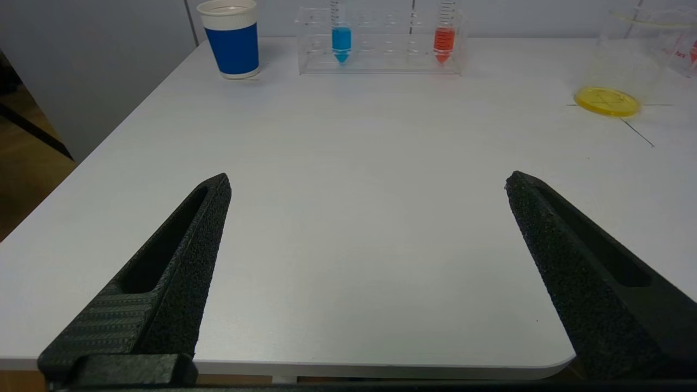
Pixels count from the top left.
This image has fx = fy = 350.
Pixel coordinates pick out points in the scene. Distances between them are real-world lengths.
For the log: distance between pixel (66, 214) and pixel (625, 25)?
0.580 m
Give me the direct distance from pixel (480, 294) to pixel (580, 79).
0.433 m
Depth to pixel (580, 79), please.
0.505 m
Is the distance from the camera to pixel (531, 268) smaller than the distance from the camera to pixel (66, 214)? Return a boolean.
true
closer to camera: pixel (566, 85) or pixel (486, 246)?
pixel (486, 246)
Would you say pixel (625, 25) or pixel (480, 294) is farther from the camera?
pixel (625, 25)
